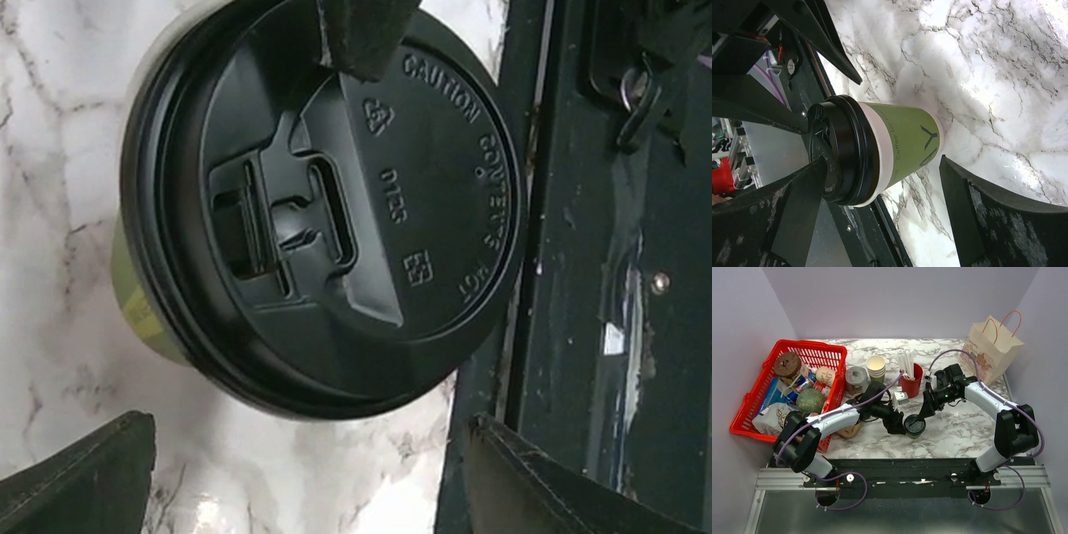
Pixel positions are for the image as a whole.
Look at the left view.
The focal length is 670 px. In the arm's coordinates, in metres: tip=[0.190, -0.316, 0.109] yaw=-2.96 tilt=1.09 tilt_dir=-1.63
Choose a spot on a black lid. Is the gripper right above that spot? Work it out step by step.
Black lid: pixel (322, 203)
Spot straight below the gripper: (306, 431)
Offset right in the image ≈ -0.009 m, ignoring height (the point only appears right of the landing spot because of the viewpoint)
Offset up in the image ≈ 0.041 m
Image right, in the arm's axes = (cos(yaw), sin(yaw)) = (cos(-2.96), sin(-2.96)) = (-0.984, -0.181)
Image up, in the arm's axes = (-sin(yaw), cos(yaw)) = (0.181, -0.984)
Move = offset right × image right + offset up × image up = -0.009 × (-0.984, -0.181) + 0.041 × (0.181, -0.984) = (0.016, -0.039) m
Goal = tip + move = (0.190, -0.316) + (0.016, -0.039) = (0.206, -0.355) m
Distance to move = √(0.016² + (-0.039)²) = 0.042 m
Lined up (within 0.02 m)? 0.042 ≥ 0.02, so no
